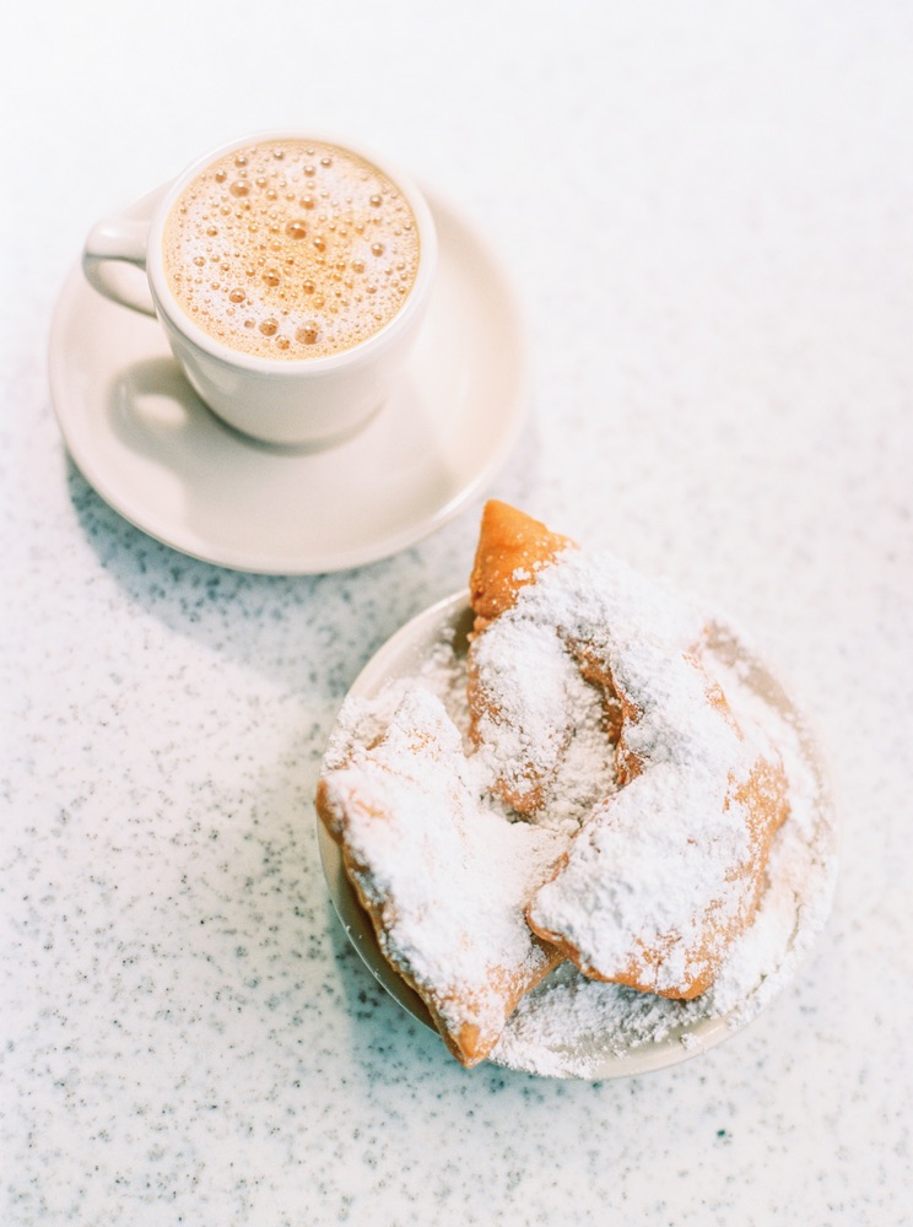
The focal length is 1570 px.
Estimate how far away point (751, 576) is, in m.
0.536
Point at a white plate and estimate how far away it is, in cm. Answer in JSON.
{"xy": [608, 1009], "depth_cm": 45.5}
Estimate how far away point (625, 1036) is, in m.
0.451
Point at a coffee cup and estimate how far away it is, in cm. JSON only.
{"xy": [281, 282], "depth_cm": 45.9}
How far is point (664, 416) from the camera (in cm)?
55.1
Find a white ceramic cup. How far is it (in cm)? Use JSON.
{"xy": [254, 377], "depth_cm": 44.2}
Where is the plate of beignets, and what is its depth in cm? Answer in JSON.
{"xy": [572, 816], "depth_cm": 45.8}
